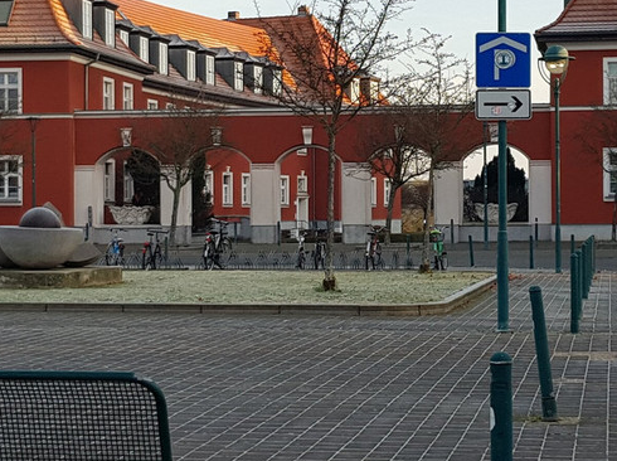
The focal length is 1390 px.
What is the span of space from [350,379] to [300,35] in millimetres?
18377

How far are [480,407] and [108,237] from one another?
46983 millimetres

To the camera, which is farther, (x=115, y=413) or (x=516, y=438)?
(x=516, y=438)

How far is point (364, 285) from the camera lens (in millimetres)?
25561

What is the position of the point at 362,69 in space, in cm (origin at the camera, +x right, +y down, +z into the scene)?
(104, -313, 2703)

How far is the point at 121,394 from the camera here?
182 inches

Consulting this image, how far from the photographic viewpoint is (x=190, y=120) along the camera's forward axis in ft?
172

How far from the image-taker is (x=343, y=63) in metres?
27.3

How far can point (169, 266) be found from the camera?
3651 cm

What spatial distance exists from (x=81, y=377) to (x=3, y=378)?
27cm

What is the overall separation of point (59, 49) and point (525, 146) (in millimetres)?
18891

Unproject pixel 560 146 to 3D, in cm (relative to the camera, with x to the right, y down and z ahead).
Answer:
(968, -321, 5269)

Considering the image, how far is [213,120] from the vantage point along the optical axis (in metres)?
53.4

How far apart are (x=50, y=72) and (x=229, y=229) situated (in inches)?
386

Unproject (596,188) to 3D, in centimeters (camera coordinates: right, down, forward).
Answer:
(1098, -161, 5240)

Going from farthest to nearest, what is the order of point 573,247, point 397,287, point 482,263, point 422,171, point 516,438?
point 422,171, point 482,263, point 397,287, point 573,247, point 516,438

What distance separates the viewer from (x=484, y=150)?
51768mm

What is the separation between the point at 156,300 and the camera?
22.0 meters

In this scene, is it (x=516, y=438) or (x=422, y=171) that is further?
(x=422, y=171)

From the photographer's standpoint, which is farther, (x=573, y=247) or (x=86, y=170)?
(x=86, y=170)

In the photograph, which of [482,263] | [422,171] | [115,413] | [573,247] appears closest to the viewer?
[115,413]

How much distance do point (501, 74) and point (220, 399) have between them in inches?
242

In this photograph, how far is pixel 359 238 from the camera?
5386 centimetres
